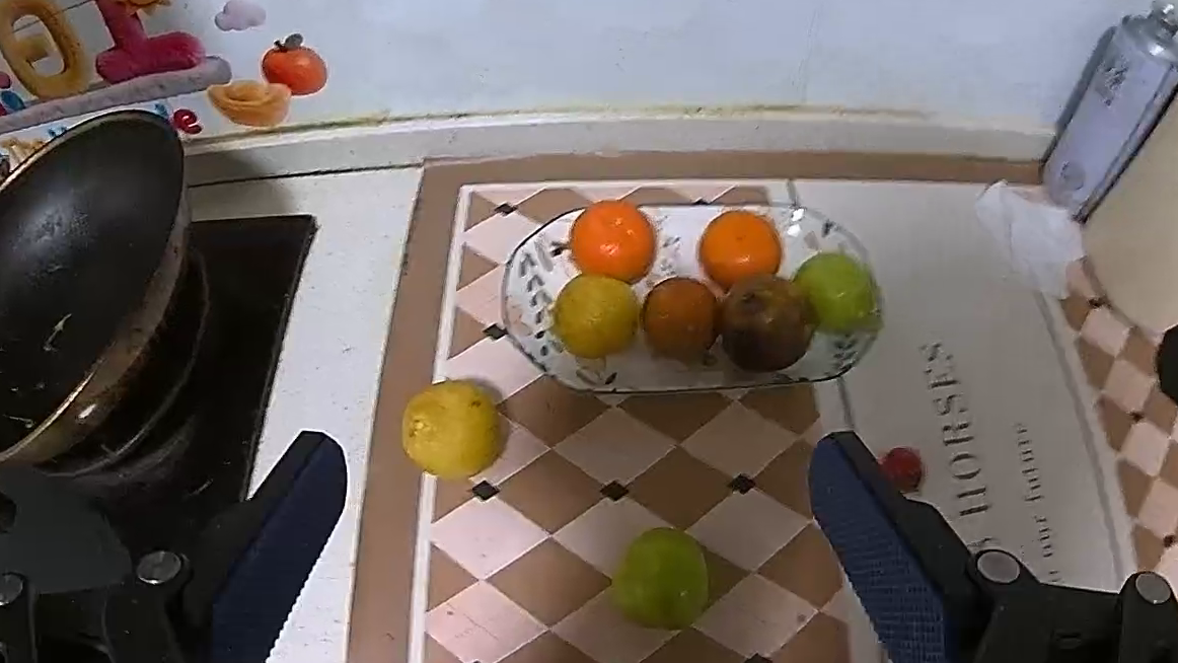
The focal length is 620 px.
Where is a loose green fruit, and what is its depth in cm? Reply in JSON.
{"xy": [659, 577], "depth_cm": 29.9}
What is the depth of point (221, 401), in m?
0.411
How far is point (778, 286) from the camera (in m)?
0.382
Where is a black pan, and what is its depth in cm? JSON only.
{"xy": [54, 283], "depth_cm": 40.2}
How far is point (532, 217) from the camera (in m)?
0.517
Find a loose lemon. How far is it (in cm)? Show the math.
Position in the image: (451, 427)
Edges: (454, 379), (454, 482)
Span in the image = 482 - 379 = 103 px
True span ≈ 6.3 cm
Depth = focal length · true span / span in the image = 620 · 6.3 / 103 = 37.9 cm
